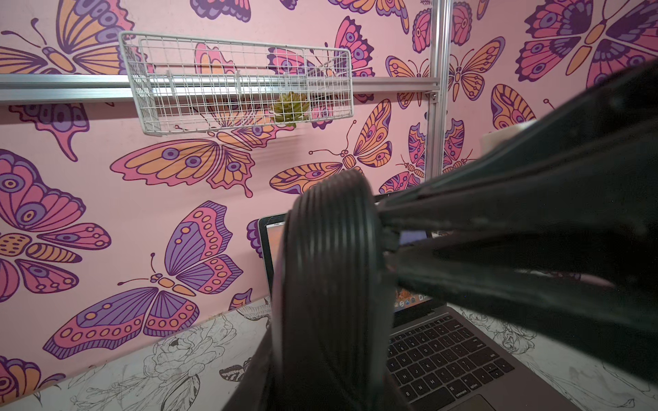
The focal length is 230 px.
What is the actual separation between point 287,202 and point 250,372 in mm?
459

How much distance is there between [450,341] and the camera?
13.78 inches

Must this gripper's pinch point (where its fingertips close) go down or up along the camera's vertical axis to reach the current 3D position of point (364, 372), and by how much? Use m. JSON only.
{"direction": "up", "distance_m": 0.017}

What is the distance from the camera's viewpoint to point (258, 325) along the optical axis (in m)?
0.421

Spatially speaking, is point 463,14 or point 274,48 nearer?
point 274,48

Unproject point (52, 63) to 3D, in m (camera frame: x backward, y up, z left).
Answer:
(-0.318, 0.179, 0.367)

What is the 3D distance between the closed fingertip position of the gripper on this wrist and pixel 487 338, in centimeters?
39.0

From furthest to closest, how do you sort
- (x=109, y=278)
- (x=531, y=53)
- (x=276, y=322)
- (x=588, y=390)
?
1. (x=531, y=53)
2. (x=109, y=278)
3. (x=588, y=390)
4. (x=276, y=322)

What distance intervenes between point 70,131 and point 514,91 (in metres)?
0.822

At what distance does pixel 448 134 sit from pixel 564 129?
687 millimetres

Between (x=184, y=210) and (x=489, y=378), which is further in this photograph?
(x=184, y=210)

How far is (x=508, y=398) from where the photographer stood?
0.273 metres

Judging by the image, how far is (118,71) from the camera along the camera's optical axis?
352mm

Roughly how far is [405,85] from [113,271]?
71.2 cm

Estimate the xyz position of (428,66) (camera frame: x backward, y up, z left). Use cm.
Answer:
(-63.6, 34.8, -30.5)

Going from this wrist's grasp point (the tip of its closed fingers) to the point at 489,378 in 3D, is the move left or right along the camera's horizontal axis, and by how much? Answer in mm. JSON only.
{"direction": "right", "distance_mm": 219}

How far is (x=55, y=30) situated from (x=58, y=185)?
0.200 m

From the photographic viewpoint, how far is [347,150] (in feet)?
1.866

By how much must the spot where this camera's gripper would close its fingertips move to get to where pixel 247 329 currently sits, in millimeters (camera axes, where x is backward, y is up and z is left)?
(-319, -165, 126)

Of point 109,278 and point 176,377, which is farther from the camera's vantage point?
point 109,278

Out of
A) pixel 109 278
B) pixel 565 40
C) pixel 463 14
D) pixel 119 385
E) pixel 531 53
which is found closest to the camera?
pixel 119 385

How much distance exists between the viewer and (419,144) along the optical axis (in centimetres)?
67.8

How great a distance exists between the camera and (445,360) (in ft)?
1.059

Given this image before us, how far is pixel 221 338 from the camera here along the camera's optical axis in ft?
1.318

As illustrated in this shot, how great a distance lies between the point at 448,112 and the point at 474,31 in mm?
174

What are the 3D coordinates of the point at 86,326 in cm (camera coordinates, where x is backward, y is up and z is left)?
(-37.9, -19.4, 38.1)

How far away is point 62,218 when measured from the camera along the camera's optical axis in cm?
34.6
